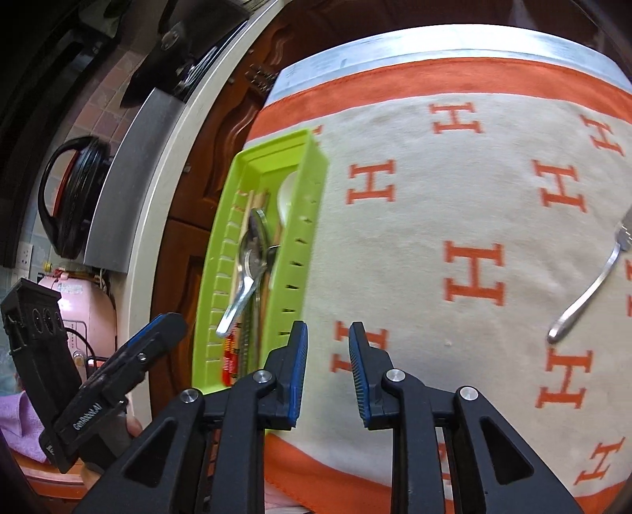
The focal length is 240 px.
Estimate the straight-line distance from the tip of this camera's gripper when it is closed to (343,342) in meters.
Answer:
0.08

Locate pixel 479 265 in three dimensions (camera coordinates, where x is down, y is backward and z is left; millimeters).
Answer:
(-5, -159, -117)

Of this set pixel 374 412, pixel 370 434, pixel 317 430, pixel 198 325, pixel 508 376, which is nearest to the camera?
pixel 374 412

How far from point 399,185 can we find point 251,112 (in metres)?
0.47

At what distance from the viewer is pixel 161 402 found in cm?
33.5

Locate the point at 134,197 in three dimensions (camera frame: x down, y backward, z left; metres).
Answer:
(-0.130, -0.310, 0.337)

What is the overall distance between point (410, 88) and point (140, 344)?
0.35 m

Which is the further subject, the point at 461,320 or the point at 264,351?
the point at 264,351

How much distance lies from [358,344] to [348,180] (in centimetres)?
17.9

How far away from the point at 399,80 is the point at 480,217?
20.3cm

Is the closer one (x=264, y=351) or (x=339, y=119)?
(x=264, y=351)

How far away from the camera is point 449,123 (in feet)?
0.60

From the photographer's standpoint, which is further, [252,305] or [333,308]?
[252,305]

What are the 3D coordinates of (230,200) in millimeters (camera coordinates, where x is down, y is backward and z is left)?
(-87, -272, 119)

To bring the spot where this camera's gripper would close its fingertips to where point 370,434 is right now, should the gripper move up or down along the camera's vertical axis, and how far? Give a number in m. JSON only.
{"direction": "down", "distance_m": 0.107}

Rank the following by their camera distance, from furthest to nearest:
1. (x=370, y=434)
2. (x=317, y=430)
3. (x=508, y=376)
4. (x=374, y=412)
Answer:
(x=317, y=430) → (x=370, y=434) → (x=508, y=376) → (x=374, y=412)

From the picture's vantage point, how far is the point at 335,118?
0.26 metres

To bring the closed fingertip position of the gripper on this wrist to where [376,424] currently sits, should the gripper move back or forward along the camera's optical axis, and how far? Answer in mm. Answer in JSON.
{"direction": "back", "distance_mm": 61}

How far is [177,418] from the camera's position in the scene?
52 mm

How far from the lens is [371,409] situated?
2.73 inches

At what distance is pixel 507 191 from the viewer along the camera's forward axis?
15.1cm

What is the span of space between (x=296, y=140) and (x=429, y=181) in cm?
14.0

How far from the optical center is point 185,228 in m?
0.38

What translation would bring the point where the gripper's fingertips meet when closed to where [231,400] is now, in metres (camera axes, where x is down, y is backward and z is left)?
(0.003, 0.066, 0.031)

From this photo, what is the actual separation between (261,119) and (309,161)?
0.21m

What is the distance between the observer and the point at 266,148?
0.821 ft

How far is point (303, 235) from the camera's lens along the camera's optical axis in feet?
0.76
